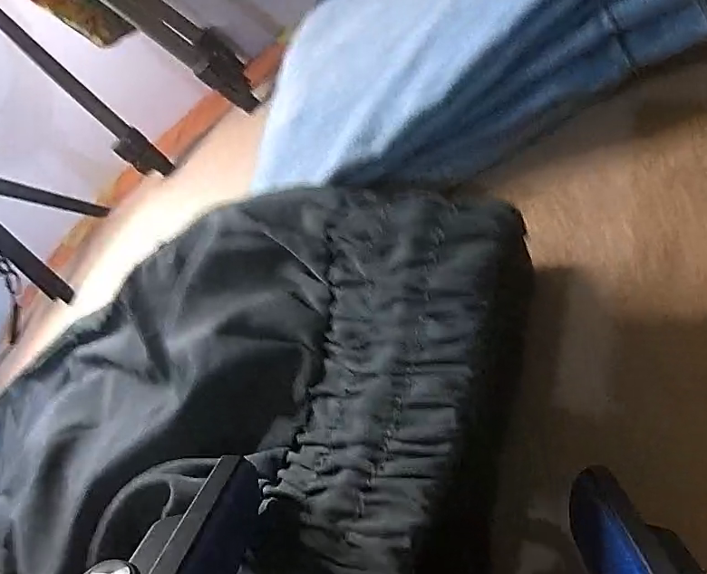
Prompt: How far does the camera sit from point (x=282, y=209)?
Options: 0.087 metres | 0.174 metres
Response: 0.174 metres

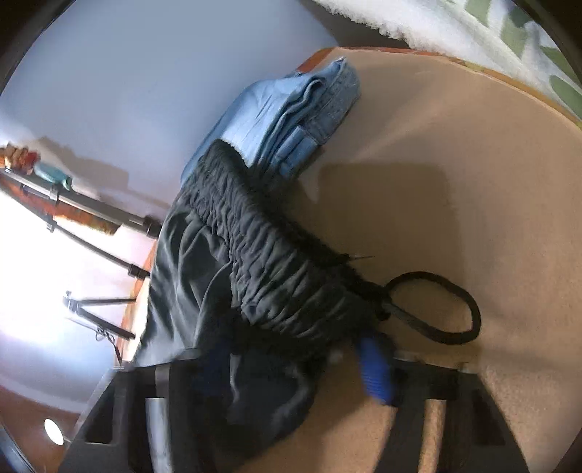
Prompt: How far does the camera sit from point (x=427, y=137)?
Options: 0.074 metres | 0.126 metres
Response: 0.126 metres

